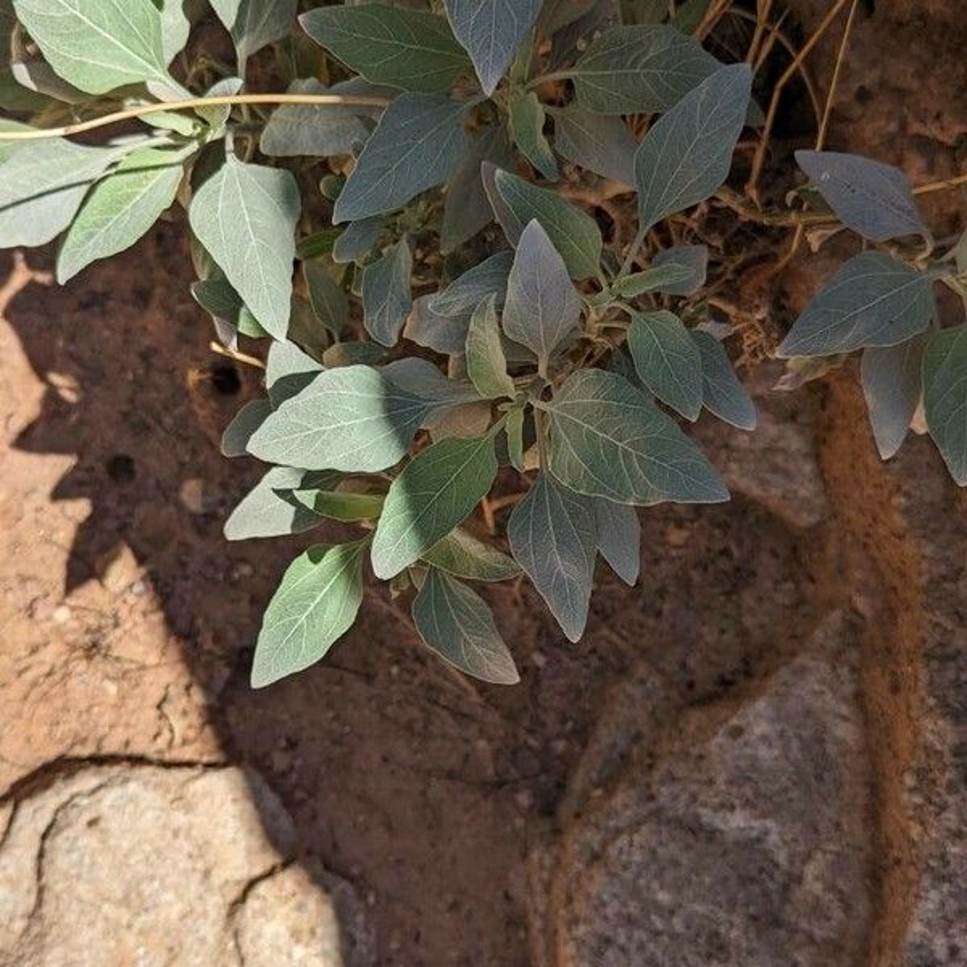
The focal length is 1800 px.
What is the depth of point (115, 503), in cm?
55.7
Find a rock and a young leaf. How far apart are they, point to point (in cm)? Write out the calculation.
Rock: pixel (729, 835), depth ≈ 49.5 cm
Young leaf: pixel (624, 445), depth ≈ 38.0 cm
Offset across the image ≈ 11.1 cm
Depth offset = 49.5 − 38.0 = 11.5 cm
Distance = √(offset across the image² + depth offset²) = √(11.1² + 11.5²) = 16.0 cm
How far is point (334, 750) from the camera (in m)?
0.54
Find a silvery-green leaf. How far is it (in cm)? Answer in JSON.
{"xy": [252, 236], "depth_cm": 41.4}
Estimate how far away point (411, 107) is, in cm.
40.1
